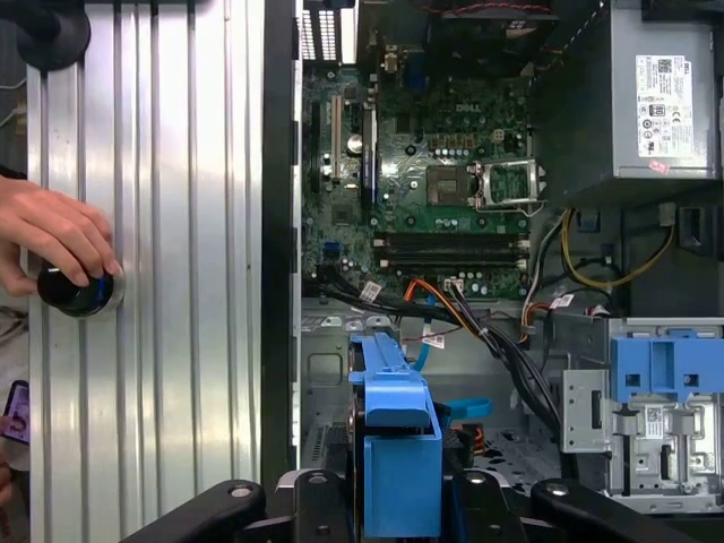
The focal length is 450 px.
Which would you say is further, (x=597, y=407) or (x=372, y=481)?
(x=597, y=407)

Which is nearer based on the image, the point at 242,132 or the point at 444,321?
the point at 444,321

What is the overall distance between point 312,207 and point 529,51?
9.61 inches

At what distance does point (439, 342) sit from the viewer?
42.2 centimetres

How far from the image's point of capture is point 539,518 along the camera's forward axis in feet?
0.361

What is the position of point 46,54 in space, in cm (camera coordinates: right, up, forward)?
(-33.4, 23.7, 47.4)

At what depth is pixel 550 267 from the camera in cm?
47.5

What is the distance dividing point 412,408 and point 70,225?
419mm

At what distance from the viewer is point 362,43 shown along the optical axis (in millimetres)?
419

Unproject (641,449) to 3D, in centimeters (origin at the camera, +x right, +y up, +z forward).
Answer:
(20.5, -12.6, 32.2)

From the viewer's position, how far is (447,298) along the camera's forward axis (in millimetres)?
419

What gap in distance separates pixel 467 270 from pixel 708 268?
19.9cm

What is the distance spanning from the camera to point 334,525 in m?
0.090

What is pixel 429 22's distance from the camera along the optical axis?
13.96 inches

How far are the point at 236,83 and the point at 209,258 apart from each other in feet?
0.637

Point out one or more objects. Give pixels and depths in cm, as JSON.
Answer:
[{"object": "black knob", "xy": [74, 292], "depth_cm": 42.4}]

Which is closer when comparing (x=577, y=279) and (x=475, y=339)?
(x=577, y=279)

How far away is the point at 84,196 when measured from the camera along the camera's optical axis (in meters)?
0.481
